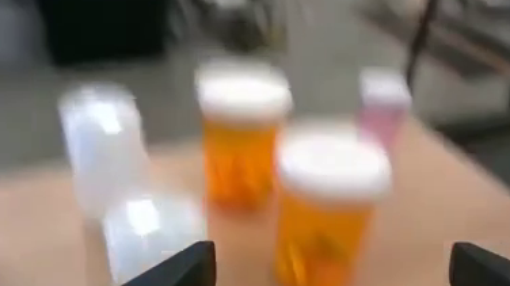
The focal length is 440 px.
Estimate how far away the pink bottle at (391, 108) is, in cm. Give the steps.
True size ≈ 2.6 cm
Endpoints: (363, 108), (409, 109)
Size in pixels = sqrt((409 - 363)^2 + (109 - 108)^2) = 46 px
Depth = focal length * true size / size in pixels = 440 * 2.6 / 46 = 24.9 cm
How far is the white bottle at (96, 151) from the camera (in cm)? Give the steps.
True size ≈ 3.2 cm
Endpoints: (68, 157), (142, 143)
Size in pixels = sqrt((142 - 68)^2 + (157 - 143)^2) = 75 px
Depth = focal length * true size / size in pixels = 440 * 3.2 / 75 = 18.8 cm
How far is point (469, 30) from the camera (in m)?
3.495
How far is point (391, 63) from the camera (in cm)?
279.0
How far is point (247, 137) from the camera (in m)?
0.208
